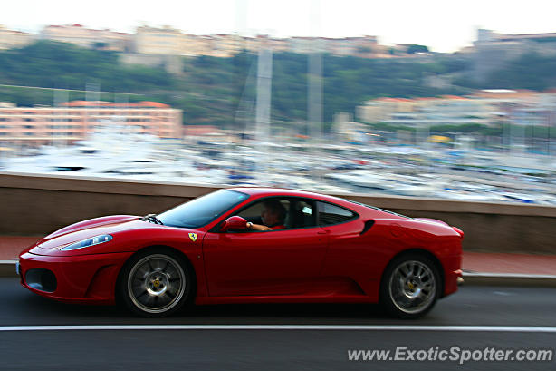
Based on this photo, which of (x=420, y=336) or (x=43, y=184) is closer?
(x=420, y=336)

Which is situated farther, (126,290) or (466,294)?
(466,294)

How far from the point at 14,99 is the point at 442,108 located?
43.0 feet

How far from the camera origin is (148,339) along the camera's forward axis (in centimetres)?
514

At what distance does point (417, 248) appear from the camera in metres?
6.65

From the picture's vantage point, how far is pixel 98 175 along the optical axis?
12.3 meters

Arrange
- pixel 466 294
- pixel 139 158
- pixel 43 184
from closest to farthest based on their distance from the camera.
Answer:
pixel 466 294 < pixel 43 184 < pixel 139 158

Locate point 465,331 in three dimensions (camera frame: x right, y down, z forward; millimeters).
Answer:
(1930, 1497, 6399)

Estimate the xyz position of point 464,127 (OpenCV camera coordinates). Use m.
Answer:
(6.08, -1.88, 20.26)

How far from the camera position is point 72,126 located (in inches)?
641

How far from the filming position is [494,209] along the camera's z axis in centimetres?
1250

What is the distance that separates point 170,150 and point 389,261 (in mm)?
9565

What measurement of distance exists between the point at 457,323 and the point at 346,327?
4.61 ft

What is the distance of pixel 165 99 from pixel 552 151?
12.8 m

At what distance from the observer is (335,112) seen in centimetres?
1707

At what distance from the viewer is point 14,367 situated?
432 cm

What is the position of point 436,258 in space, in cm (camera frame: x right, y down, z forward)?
(170, 78, 670)

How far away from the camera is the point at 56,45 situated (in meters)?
16.2

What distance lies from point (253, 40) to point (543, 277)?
9766mm

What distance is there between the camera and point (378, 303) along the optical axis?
258 inches

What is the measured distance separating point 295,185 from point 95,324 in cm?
866

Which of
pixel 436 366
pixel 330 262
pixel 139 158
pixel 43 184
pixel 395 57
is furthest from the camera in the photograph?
pixel 395 57
